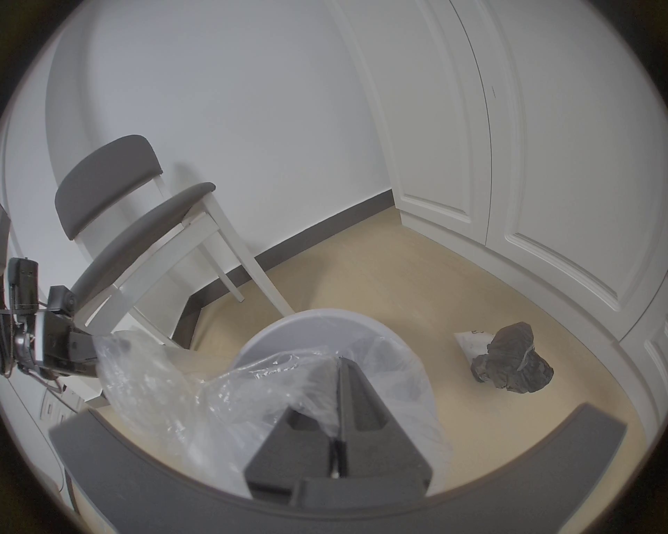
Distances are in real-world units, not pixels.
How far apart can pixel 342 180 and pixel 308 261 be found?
1.311 ft

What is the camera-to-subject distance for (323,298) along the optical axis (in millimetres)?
579

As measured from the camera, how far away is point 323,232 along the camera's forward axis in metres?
0.865

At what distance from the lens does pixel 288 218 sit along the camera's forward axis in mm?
776

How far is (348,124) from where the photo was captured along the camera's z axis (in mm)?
656

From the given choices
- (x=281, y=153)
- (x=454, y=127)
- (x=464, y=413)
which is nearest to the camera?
(x=464, y=413)

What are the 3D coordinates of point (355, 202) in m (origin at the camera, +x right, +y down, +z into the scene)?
(0.102, -0.315, 0.850)

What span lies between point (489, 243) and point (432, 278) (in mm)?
182

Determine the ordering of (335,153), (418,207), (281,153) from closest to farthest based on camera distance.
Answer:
1. (418,207)
2. (281,153)
3. (335,153)

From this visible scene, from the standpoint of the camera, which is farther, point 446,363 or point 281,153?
point 281,153

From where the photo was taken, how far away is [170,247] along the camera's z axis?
0.234 meters

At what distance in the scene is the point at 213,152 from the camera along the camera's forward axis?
0.538 meters

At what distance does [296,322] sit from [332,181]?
711mm

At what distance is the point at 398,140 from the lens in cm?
46.9

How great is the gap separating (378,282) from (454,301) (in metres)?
0.226

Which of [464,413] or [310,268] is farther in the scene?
[310,268]

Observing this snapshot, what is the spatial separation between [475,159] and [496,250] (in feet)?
0.717

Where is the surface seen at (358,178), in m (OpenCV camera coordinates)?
(0.113, -0.417, 0.795)

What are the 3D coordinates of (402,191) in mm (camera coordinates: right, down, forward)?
(247, -277, 605)

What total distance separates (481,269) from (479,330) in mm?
199

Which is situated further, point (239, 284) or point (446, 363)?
point (239, 284)

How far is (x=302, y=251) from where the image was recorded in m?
0.872

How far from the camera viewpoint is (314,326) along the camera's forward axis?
217mm
